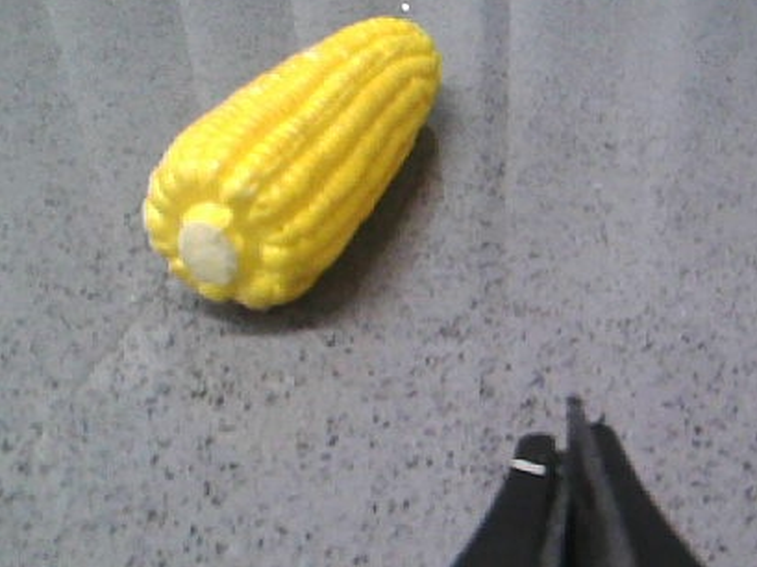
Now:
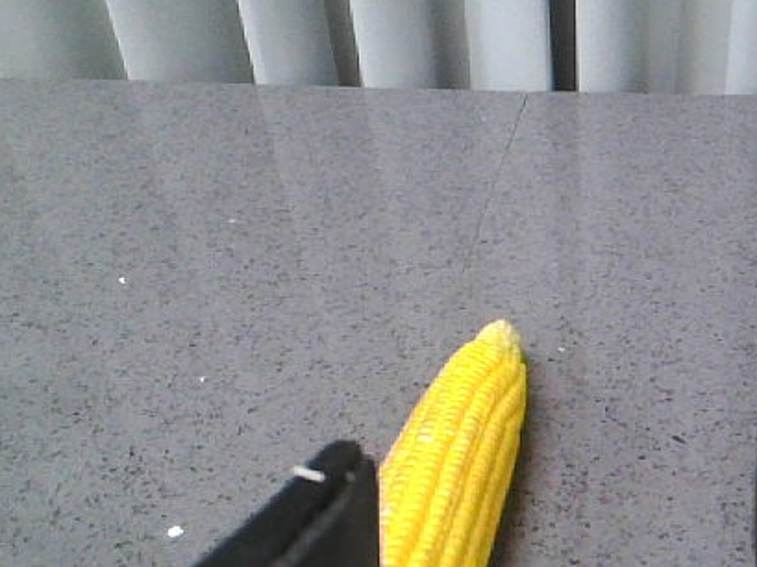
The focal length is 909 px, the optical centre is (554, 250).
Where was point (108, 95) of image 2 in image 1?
out of view
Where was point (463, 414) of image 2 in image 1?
[361, 48]
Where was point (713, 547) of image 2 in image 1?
[645, 218]
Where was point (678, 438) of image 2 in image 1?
[609, 145]
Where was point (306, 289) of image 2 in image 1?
[192, 30]
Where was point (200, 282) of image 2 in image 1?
[68, 18]
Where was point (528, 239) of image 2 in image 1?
[451, 14]
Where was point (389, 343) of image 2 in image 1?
hidden
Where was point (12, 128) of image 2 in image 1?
out of view
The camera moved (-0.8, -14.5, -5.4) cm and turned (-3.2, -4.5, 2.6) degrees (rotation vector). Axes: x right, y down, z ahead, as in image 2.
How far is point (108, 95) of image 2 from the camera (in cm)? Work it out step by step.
Same point in image 1: out of view, so can't triangulate
Estimated depth ≈ 72.0 cm
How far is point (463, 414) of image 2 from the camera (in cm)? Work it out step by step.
Same point in image 1: (361, 48)
Lens distortion: small
With the camera's turn undone = (361, 48) rotated by (3.2, 4.5, -2.6) degrees = (422, 5)
Parallax in y = 5 − 414 = -409 px
Pixels from centre = 5 − 250 = -245 px
Depth = (focal length × move down − pixels from centre × move ahead) ÷ parallax = (909 × (-14.5) − (-245) × (-5.4)) ÷ (-409) = (-13180.5 − 1323) ÷ (-409) = -14503.5 ÷ (-409) = 35.5 cm
